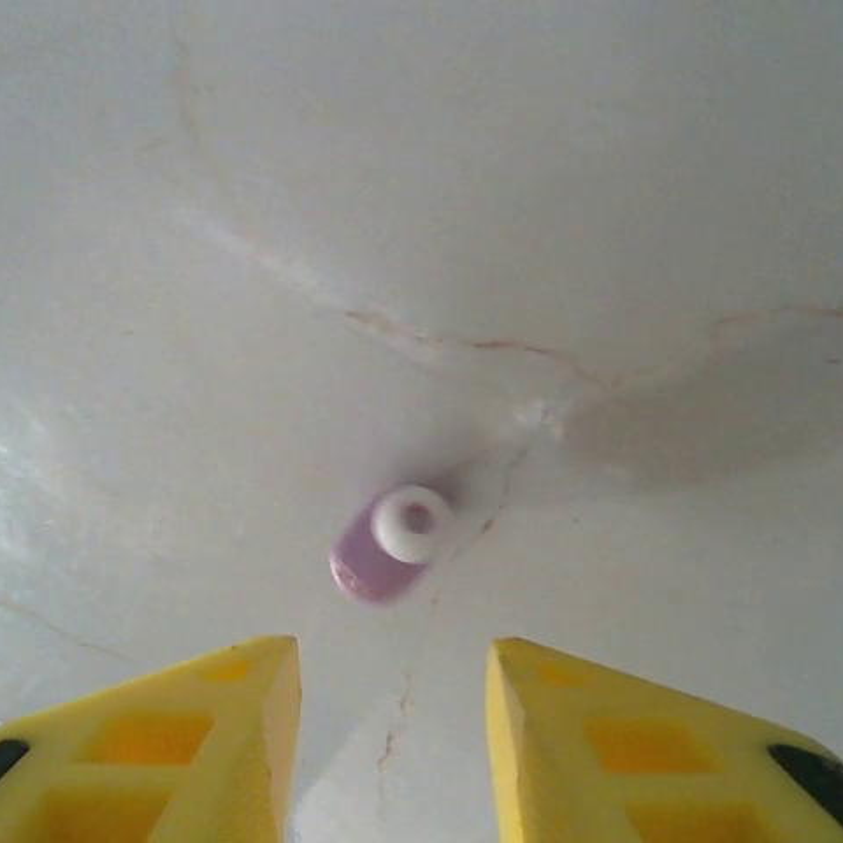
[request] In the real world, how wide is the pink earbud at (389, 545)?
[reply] 16mm
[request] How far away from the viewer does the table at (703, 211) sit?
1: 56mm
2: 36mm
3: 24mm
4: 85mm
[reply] 4
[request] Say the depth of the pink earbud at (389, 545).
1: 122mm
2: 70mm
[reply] 1
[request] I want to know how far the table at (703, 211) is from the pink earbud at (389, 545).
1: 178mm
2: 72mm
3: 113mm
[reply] 2
